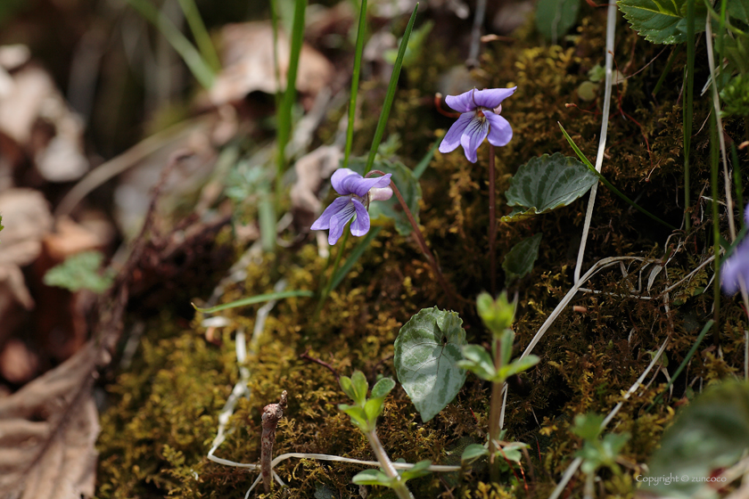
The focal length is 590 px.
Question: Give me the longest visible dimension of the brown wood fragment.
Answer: 1.9 cm

